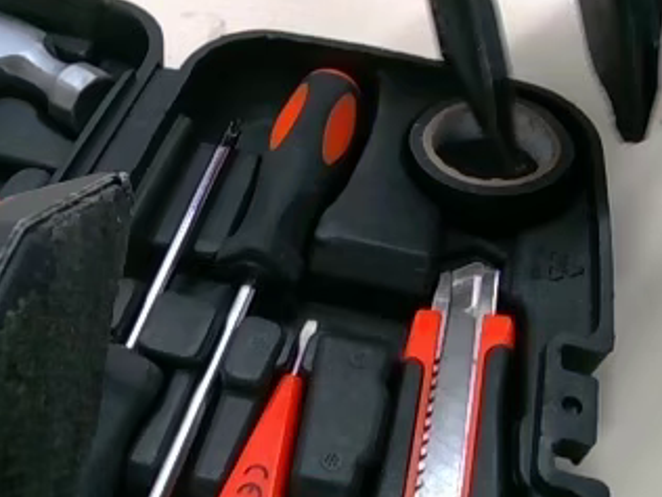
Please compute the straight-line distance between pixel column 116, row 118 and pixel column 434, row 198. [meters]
Roughly 0.10 m in a straight line.
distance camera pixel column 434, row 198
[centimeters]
Depth: 24 cm.
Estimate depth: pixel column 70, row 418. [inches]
It's 3 in away.
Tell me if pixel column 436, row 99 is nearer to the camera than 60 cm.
Yep.
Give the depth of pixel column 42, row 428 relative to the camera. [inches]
It's roughly 3 in from the lens.
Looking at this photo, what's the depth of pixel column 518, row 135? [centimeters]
I'd say 25 cm.
